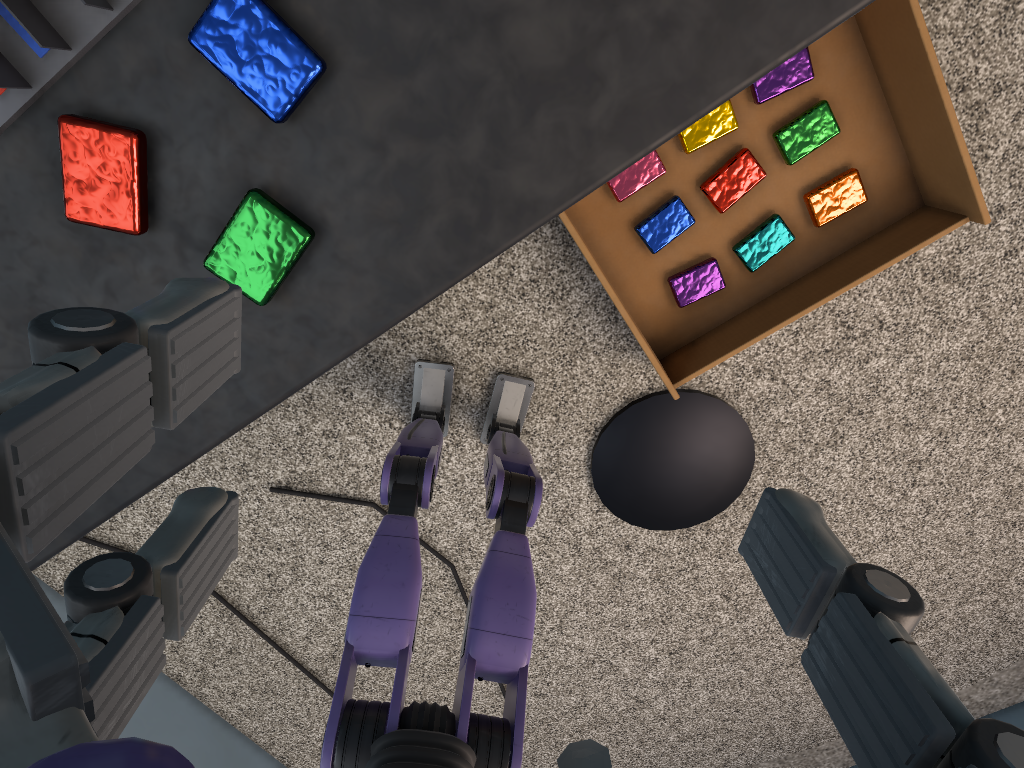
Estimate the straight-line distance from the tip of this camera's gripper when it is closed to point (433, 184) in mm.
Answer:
574

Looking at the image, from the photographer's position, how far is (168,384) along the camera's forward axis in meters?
0.109

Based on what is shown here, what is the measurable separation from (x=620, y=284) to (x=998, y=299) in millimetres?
920

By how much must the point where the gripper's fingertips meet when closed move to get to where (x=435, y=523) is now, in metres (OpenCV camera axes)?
(-0.217, 0.375, 1.598)

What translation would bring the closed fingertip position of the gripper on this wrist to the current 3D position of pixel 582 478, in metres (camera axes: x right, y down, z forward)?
(0.196, 0.237, 1.537)

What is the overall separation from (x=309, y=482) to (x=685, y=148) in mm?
1265

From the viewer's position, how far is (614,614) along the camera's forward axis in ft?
6.246

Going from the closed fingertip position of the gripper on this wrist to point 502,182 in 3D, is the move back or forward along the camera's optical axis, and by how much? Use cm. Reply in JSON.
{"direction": "forward", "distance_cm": 51.5}

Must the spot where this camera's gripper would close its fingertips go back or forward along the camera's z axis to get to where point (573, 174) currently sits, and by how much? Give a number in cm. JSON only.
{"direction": "forward", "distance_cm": 51.2}

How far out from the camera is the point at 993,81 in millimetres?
1278

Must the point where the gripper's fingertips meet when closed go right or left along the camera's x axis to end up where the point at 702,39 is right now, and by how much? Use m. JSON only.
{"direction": "right", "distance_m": 0.192}

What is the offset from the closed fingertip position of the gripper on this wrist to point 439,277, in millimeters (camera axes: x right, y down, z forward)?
(-82, -146, 559)

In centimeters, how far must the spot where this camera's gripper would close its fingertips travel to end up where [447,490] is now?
158.4

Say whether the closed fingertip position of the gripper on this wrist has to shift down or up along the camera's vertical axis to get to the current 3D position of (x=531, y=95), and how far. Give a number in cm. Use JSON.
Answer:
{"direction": "up", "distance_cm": 32.0}

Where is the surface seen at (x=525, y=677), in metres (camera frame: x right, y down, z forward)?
(0.020, 0.438, 0.916)

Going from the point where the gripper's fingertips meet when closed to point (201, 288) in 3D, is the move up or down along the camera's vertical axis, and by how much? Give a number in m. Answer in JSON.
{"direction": "up", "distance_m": 0.042}

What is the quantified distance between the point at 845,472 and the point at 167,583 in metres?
1.858

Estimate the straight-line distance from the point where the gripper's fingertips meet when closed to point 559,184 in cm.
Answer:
57.2

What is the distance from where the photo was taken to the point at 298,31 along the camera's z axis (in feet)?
1.985

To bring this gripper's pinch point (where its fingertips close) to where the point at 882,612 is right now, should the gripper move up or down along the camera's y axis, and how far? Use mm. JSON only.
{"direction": "down", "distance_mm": 21}
